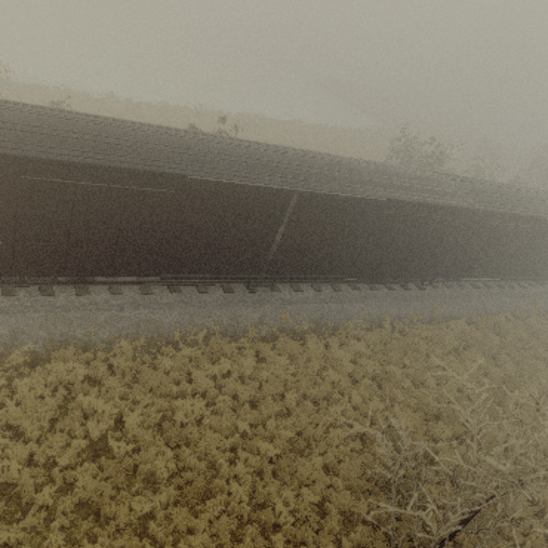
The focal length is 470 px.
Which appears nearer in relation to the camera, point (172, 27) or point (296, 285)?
point (296, 285)

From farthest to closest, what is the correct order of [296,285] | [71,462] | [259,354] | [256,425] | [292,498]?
[296,285], [259,354], [256,425], [292,498], [71,462]

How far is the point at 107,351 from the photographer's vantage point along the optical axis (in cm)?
1385

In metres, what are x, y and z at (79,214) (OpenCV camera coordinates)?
(-5.22, -1.62, 12.27)

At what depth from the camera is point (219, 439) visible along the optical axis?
12.7m

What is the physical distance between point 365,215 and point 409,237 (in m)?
2.97

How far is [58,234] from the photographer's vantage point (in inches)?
487

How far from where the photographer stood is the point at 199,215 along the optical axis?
14016 mm

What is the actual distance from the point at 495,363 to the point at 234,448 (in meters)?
13.4

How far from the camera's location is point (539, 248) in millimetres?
24281

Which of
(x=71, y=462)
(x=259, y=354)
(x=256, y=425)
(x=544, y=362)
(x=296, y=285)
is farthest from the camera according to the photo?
(x=544, y=362)

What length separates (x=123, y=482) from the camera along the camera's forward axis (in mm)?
11149

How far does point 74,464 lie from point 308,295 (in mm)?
10800

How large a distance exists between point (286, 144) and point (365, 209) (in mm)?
20193

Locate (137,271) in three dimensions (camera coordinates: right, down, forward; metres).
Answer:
(-4.24, -0.10, 14.34)

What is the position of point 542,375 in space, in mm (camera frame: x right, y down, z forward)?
(11376, 4247, 21253)

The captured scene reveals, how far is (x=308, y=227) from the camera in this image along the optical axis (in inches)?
643

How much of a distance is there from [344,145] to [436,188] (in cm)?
2267

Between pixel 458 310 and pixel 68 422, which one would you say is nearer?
pixel 68 422
